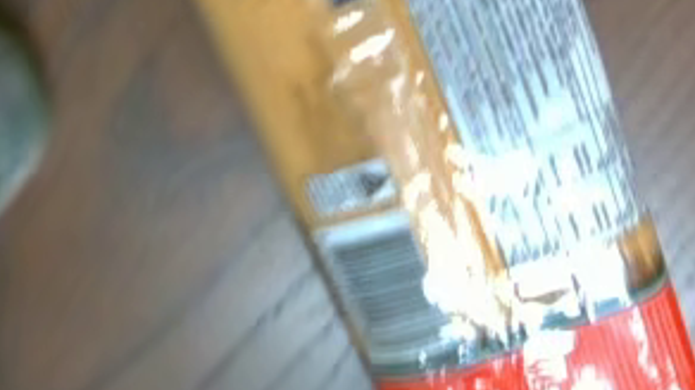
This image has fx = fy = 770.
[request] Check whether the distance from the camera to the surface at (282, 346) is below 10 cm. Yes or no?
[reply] No
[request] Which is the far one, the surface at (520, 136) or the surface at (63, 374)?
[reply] The surface at (63, 374)
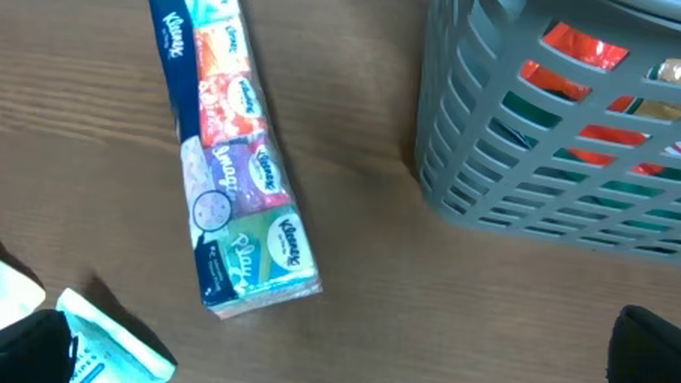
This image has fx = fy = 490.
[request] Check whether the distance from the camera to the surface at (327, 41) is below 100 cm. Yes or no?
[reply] Yes
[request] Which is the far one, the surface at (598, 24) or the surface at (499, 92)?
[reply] The surface at (499, 92)
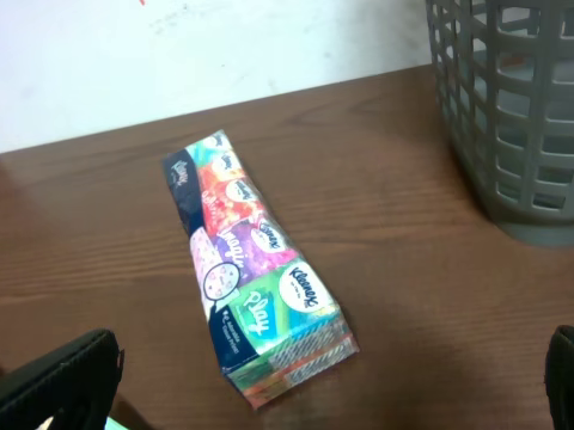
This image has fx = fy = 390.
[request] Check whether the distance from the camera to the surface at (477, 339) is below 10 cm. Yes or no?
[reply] No
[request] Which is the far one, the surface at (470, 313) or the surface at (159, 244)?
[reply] The surface at (159, 244)
